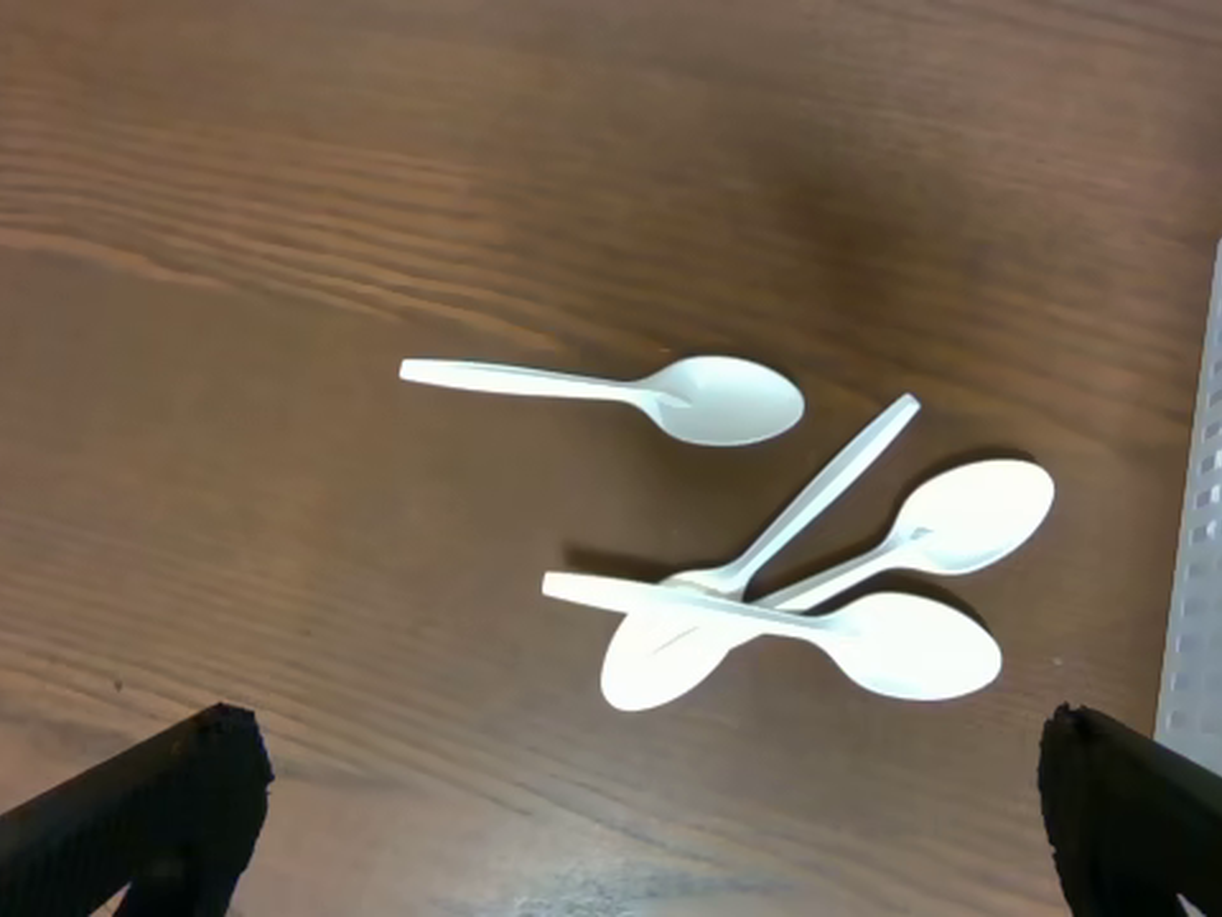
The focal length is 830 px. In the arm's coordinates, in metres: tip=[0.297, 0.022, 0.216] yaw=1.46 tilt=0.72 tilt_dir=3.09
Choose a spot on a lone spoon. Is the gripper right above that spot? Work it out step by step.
Lone spoon: pixel (663, 388)
Where the gripper would land: (668, 702)
Error right in the picture ≈ -0.002 m
Error up in the picture ≈ 0.123 m
Picture right, in the arm's axes = (cos(yaw), sin(yaw)) = (cos(1.46), sin(1.46)) = (0.111, 0.994)
Picture up, in the arm's axes = (-sin(yaw), cos(yaw)) = (-0.994, 0.111)
Move = error right · picture right + error up · picture up = -0.002 · (0.111, 0.994) + 0.123 · (-0.994, 0.111) = (-0.122, 0.012) m
New position = tip + move = (0.297, 0.022) + (-0.122, 0.012) = (0.175, 0.034) m
Distance to move = √((-0.122)² + 0.012²) = 0.123 m
Lined up (within 0.02 m)? 0.123 ≥ 0.02, so no
